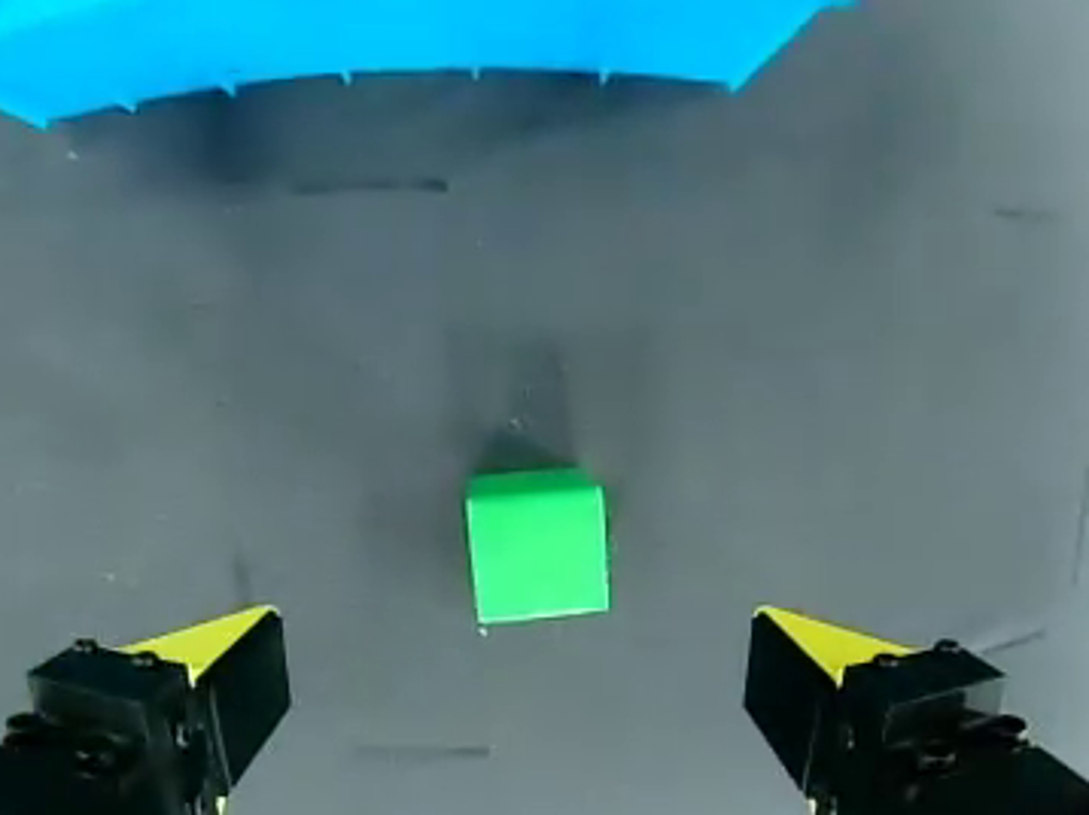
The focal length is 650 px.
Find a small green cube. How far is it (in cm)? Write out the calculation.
Position in the image: (536, 521)
Opposite edges: (469, 551), (602, 538)
Span in pixels = √((602 - 469)² + (551 - 538)²) = 134 px
Physical span ≈ 2.8 cm
Distance from the camera = focal length · physical span / span in pixels = 650 · 2.8 / 134 = 13.6 cm
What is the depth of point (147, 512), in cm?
15.4
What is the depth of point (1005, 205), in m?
0.167
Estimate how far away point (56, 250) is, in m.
0.147
